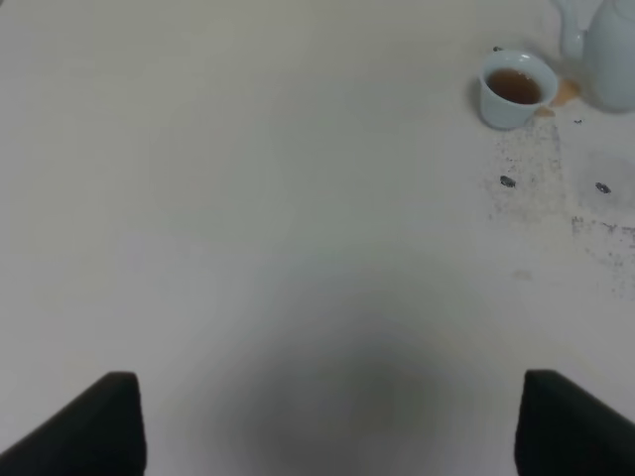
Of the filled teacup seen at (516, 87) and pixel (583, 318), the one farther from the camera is the filled teacup seen at (516, 87).
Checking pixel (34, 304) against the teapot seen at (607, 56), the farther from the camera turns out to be the teapot seen at (607, 56).
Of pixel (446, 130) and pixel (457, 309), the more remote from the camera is pixel (446, 130).
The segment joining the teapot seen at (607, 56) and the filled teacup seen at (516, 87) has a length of 3 inches.
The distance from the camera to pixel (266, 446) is 13 inches.
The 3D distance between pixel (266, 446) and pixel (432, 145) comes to 10 inches.
